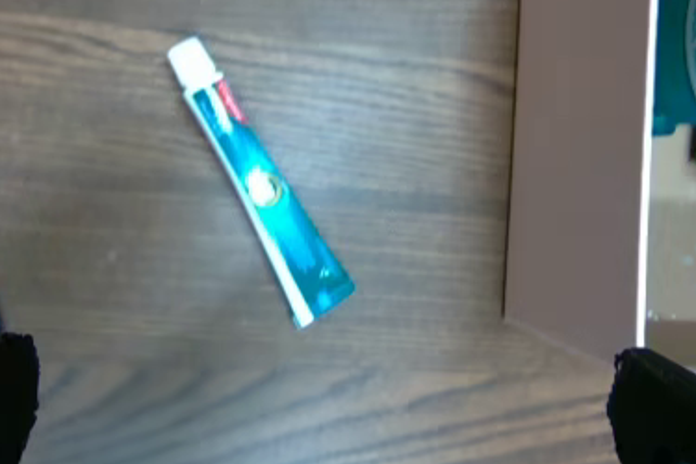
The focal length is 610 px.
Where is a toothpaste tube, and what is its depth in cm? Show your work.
Position in the image: (312, 277)
Edge pixels: (194, 38), (327, 309)
Size in the image = √((327 - 194)² + (309 - 38)²) = 302 px
Real size ≈ 14.2 cm
Distance = focal length · real size / size in the image = 610 · 14.2 / 302 = 28.7 cm
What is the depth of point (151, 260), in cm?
28.3
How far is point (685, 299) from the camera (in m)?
0.336
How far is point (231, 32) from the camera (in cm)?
29.6
